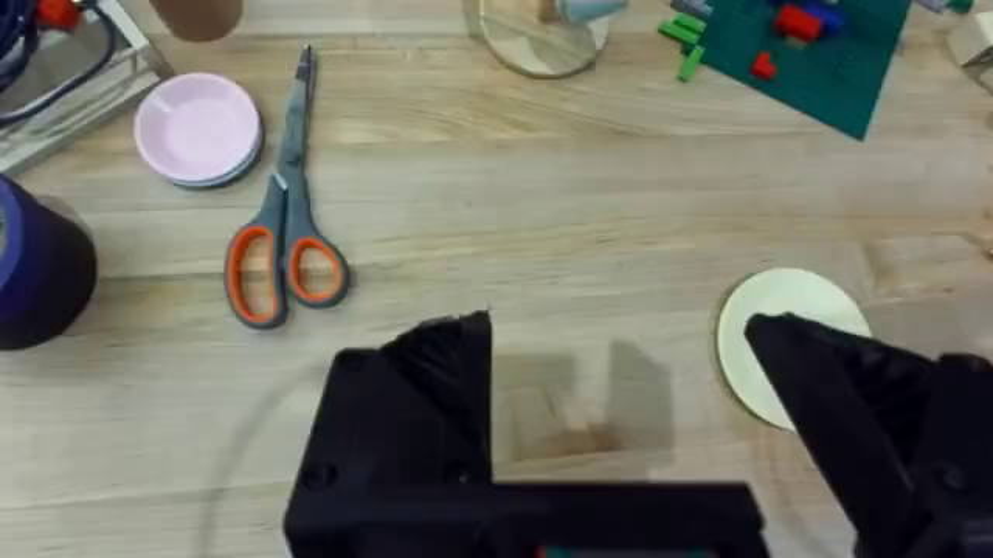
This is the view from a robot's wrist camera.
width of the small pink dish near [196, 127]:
8 cm
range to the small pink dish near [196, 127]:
39 cm
